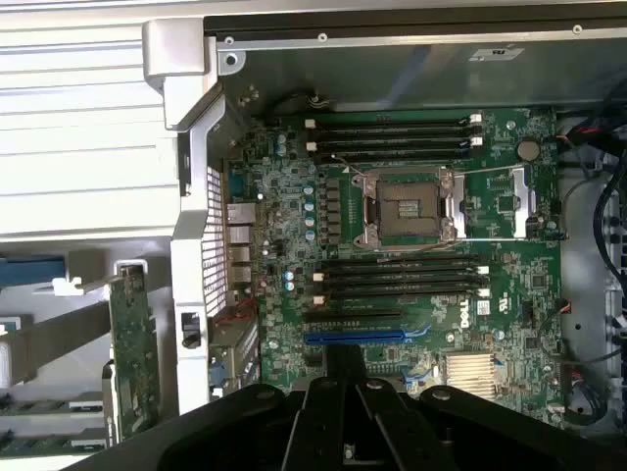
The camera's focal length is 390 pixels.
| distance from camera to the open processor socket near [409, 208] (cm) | 35.5 |
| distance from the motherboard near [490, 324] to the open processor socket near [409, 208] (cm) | 13.2 |
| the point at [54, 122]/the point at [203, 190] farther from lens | point at [54, 122] |
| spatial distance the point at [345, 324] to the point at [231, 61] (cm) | 24.3 |
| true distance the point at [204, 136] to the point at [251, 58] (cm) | 5.9 |
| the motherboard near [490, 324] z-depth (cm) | 35.8 |
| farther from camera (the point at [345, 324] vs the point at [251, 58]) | point at [345, 324] |
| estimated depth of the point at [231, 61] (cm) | 20.8 |
